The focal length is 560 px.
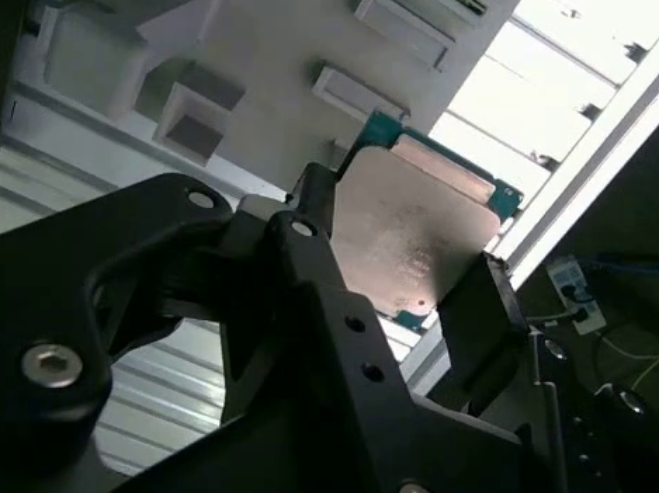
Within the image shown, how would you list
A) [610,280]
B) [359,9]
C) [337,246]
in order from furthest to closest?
[610,280] → [359,9] → [337,246]

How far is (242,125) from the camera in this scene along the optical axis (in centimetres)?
34.8

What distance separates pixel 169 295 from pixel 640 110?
32.8cm

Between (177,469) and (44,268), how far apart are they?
0.032 meters

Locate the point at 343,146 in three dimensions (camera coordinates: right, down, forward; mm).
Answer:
(9, -62, 349)

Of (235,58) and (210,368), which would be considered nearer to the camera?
(235,58)

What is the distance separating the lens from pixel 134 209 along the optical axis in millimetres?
93

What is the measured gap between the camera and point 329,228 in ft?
0.400

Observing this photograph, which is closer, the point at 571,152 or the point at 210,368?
the point at 571,152

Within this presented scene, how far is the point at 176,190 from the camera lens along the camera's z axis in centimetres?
10.4

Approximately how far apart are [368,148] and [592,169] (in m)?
0.272

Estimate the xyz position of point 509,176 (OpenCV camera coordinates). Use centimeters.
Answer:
(11.8, -4.6, 35.9)

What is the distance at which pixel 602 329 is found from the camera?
140.1 cm

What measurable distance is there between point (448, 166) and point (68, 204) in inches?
13.10

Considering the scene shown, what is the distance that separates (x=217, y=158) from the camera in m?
0.367

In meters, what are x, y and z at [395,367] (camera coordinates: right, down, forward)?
(0.010, 0.018, 0.080)

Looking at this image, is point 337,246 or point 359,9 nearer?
point 337,246

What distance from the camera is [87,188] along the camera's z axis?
38.7 centimetres

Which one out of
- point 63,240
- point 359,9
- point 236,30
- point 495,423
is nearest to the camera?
point 63,240

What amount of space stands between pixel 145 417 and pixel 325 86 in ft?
1.129

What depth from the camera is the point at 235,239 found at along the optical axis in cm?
10.7

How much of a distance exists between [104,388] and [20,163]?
37.2cm

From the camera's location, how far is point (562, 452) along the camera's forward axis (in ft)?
0.263
